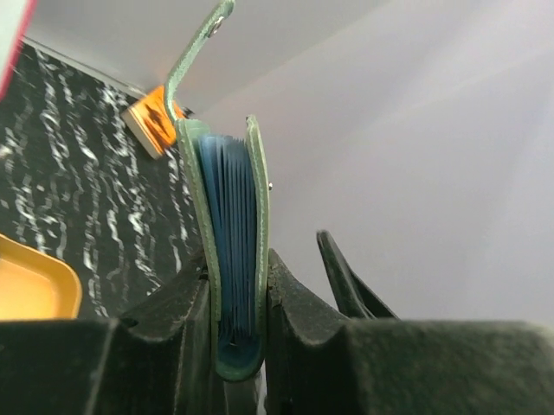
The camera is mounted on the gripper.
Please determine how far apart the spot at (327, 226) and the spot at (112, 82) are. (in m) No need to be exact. 0.52 metres
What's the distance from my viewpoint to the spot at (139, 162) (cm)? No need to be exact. Roughly 70 centimetres from the viewpoint.
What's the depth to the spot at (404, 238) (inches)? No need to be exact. 28 inches, roughly.
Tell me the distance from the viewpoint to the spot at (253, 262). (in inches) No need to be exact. 4 inches from the camera.
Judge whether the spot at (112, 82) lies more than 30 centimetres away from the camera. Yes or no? Yes.
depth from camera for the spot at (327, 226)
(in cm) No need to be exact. About 77 centimetres.
